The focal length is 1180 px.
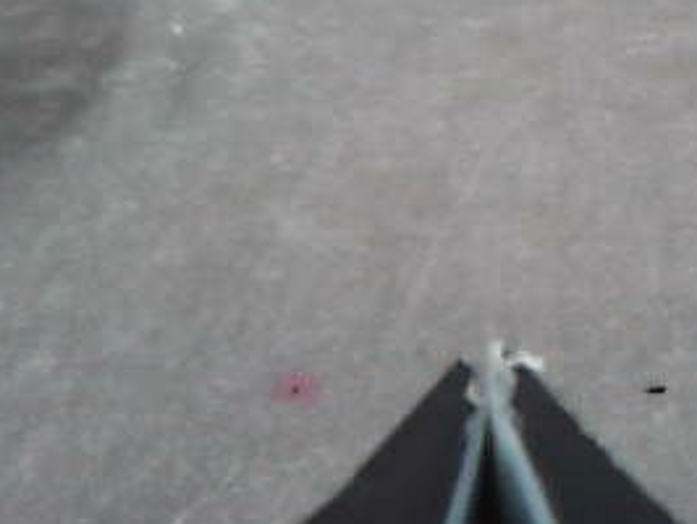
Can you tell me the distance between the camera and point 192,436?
29.5 cm

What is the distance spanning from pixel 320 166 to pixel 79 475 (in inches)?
5.07

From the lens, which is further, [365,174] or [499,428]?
[365,174]

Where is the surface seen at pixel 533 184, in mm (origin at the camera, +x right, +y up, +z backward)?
(57, 24, -360)

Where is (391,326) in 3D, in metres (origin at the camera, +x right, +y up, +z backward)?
(0.012, -0.017, -0.318)

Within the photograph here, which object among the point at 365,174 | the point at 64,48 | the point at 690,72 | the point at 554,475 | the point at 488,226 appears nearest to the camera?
the point at 554,475

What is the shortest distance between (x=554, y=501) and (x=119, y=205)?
0.944 ft

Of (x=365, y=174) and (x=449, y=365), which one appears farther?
(x=365, y=174)

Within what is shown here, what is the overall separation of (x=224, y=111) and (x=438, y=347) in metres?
0.136

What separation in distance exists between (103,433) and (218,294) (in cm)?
5.2

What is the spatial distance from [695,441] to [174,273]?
0.494 ft

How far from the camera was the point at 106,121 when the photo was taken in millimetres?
405

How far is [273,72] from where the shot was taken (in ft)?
1.387

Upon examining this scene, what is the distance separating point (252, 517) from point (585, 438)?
17.9 cm

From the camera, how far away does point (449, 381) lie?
123 millimetres

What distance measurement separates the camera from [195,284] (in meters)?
0.337

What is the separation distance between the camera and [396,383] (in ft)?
0.989

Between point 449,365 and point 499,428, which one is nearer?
point 499,428

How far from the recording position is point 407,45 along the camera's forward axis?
0.432 m

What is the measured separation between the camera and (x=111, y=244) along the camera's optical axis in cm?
35.3

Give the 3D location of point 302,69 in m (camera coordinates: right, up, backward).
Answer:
(-0.017, 0.069, -0.423)

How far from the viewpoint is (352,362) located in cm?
30.9

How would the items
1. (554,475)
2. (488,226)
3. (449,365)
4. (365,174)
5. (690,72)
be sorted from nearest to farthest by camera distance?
(554,475), (449,365), (488,226), (365,174), (690,72)
